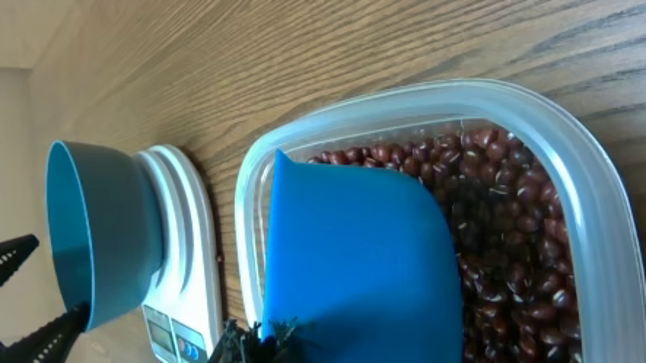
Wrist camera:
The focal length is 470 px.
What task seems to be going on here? Scooping and weighing beans
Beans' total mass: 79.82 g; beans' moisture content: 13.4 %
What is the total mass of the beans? 79.82 g
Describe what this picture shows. A blue scoop is held in a clear plastic container of dark red beans on a wooden table, next to a white digital scale with a blue-grey cup on it.
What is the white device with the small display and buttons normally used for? Weighing things
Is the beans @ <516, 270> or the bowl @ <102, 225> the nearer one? the beans
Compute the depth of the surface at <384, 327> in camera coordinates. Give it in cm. roughly 11.2 centimetres
